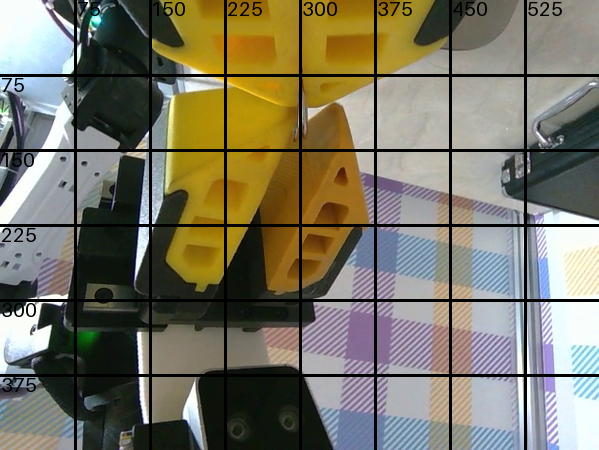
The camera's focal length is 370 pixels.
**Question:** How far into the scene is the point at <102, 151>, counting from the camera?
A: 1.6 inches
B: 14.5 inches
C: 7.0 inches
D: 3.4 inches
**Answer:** B

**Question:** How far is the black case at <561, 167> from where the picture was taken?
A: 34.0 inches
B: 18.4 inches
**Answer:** B

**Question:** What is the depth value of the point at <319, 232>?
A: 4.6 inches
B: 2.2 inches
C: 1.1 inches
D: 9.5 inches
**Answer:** A

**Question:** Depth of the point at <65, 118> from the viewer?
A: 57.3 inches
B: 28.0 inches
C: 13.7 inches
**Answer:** C

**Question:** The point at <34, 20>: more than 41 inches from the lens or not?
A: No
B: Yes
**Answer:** A

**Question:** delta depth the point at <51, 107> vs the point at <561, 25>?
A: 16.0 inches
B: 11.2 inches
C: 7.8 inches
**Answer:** B

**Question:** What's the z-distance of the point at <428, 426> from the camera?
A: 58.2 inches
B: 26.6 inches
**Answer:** B

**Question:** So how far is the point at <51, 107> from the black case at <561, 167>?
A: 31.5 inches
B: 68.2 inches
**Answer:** A

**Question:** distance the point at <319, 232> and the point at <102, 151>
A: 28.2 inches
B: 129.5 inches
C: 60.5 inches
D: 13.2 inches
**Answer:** D

